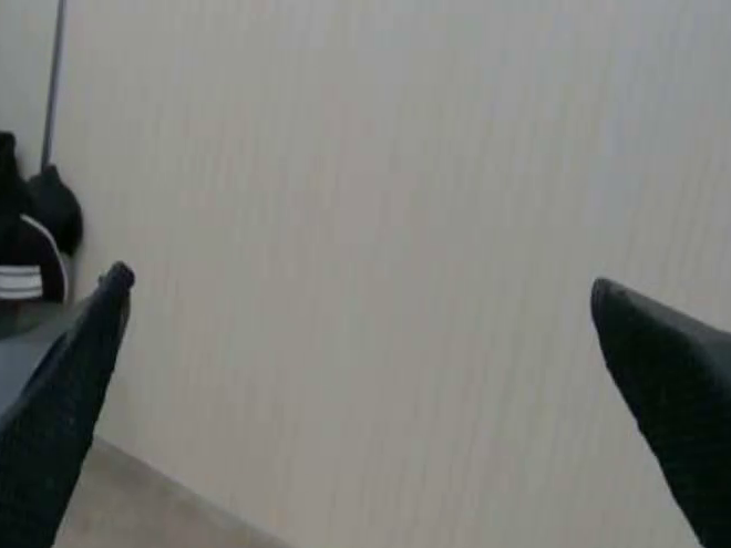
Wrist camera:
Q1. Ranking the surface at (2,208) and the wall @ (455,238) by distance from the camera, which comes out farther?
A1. As for the surface at (2,208) and the wall @ (455,238), the farther away is the surface at (2,208).

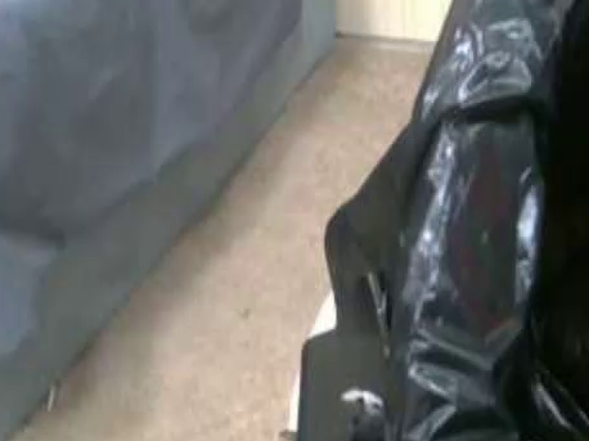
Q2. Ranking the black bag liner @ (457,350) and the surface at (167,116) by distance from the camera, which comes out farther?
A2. As for the black bag liner @ (457,350) and the surface at (167,116), the farther away is the surface at (167,116).

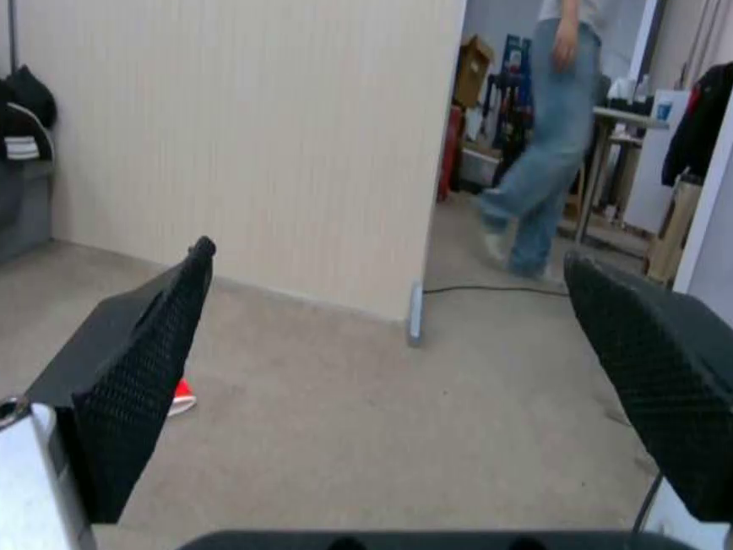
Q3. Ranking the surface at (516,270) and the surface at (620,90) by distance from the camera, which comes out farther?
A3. As for the surface at (516,270) and the surface at (620,90), the farther away is the surface at (620,90).

